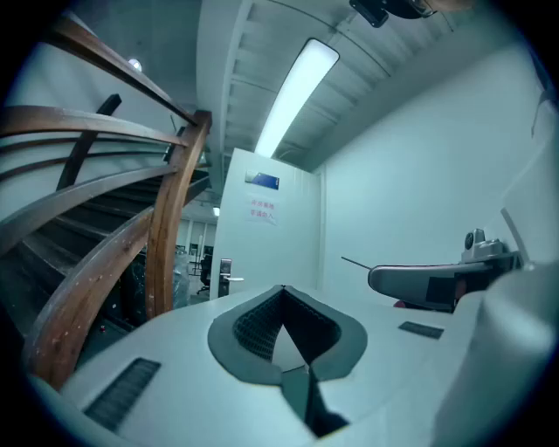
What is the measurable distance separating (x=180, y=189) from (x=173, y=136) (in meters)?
0.346

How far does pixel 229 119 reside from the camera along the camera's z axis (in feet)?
3.849

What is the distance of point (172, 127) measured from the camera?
1302 millimetres

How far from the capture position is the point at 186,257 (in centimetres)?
132.2

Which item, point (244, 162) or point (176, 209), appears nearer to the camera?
point (176, 209)

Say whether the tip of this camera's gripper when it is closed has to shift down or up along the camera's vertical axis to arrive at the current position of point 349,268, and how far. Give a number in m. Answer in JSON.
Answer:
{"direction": "down", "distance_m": 0.271}

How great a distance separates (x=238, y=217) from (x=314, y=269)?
2.505 ft

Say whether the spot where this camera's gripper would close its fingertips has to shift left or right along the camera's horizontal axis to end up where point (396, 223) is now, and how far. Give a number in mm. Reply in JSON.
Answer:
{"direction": "right", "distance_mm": 643}

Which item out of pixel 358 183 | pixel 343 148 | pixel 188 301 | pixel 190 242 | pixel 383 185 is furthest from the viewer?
pixel 190 242

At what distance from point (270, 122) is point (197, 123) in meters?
0.580

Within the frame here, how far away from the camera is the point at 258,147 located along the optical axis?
1.212 m

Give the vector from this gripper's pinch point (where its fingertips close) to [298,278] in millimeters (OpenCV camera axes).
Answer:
(132, 408, 915)

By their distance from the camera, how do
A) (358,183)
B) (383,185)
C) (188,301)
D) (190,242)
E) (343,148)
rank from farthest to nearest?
(190,242), (188,301), (343,148), (358,183), (383,185)

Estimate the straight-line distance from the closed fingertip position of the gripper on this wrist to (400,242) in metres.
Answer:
0.790

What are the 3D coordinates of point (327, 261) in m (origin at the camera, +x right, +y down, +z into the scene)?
(0.388, 0.323, 1.037)

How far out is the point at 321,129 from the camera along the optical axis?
1254 mm

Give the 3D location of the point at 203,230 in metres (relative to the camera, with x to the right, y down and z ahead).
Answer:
(-2.298, 0.247, 3.604)

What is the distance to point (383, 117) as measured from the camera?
669 mm

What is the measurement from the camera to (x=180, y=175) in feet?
2.436

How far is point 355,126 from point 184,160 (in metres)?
1.396

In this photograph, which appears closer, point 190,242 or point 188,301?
point 188,301

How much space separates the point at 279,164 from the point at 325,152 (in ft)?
1.855

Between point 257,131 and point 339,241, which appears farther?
point 257,131

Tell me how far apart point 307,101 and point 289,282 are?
160.1 centimetres

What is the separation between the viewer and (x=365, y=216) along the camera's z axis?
79.9 cm

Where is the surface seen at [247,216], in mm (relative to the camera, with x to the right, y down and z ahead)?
(-239, -41, 925)

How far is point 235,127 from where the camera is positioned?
51.17 inches
